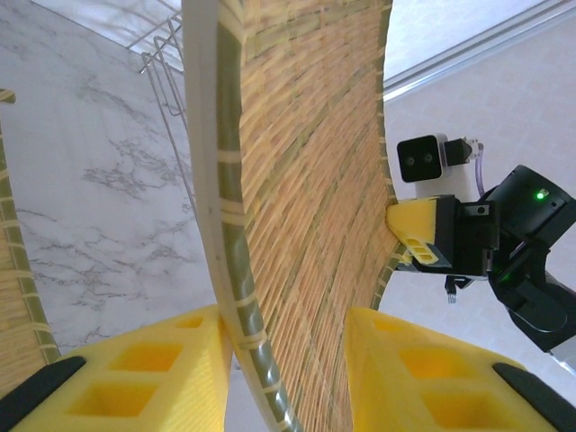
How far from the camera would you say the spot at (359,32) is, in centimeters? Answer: 18 centimeters
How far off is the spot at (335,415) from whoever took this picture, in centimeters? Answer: 14 centimeters
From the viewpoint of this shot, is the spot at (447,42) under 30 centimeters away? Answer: no
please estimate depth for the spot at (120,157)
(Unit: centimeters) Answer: 34 centimeters
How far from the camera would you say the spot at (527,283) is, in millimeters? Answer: 331 millimeters
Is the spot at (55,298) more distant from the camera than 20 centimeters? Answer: yes
